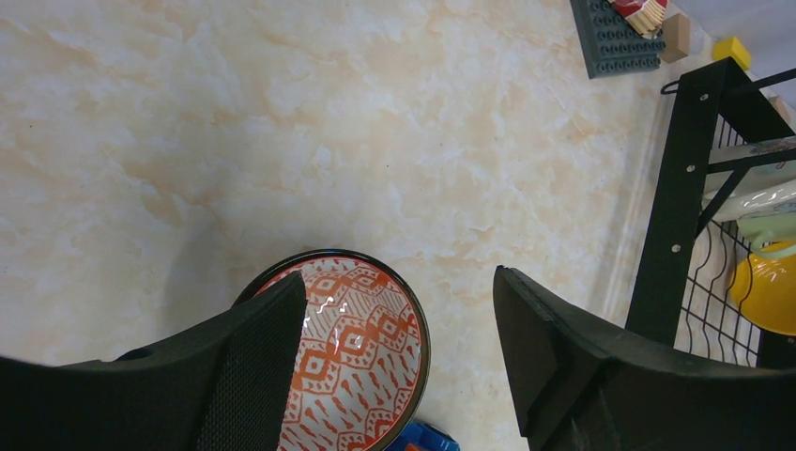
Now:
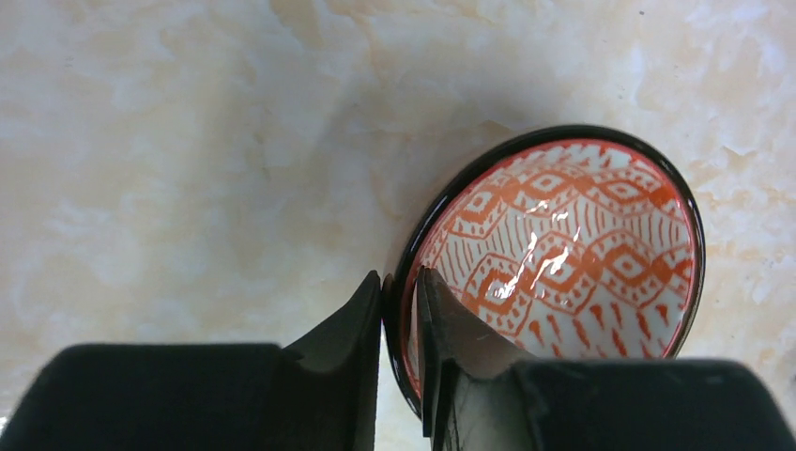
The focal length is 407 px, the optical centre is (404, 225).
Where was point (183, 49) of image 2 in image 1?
[88, 245]
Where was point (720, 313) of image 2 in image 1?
hidden
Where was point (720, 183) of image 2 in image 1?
[478, 250]
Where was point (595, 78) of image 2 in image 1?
[370, 207]
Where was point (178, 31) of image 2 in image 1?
[84, 235]
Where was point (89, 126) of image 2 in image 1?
[19, 308]
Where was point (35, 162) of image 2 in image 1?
out of view
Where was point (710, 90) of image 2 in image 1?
[448, 198]
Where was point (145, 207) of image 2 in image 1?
[64, 356]
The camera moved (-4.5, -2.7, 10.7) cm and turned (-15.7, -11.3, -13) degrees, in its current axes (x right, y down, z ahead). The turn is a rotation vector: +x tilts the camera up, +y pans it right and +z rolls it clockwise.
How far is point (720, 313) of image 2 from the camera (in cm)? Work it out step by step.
In image 1: hidden, so can't triangulate
Depth by eye ≈ 26.5 cm
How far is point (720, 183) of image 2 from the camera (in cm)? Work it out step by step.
In image 1: (478, 250)
Lens distortion: small
Without the rotation = (478, 250) rotated by (15.7, 11.3, 13) degrees = (572, 163)
Disparity in x = 572 − 720 = -148 px
Pixels from centre = 572 − 404 = 168 px
Depth = (focal length × move right − pixels from centre × move ahead) / disparity = (407 × (-4.5) − 168 × 10.7) / (-148) = (-1831.5 − 1797.6) / (-148) = -3629.1 / (-148) = 24.5 cm
